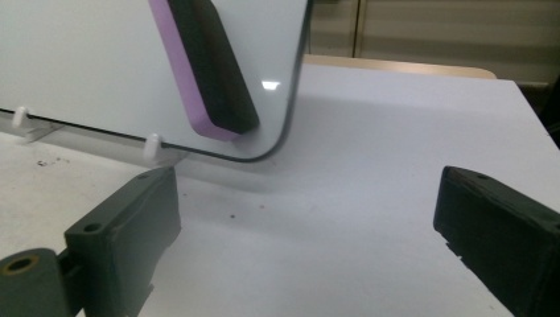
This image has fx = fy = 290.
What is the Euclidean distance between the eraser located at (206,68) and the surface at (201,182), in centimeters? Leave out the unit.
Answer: 9.7
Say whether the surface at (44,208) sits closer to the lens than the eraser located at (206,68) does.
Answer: no
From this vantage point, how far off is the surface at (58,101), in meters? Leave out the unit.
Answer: 0.270
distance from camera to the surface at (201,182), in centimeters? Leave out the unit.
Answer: 23.1
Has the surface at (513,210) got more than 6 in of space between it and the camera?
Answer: no
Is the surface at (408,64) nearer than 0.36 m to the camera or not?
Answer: no
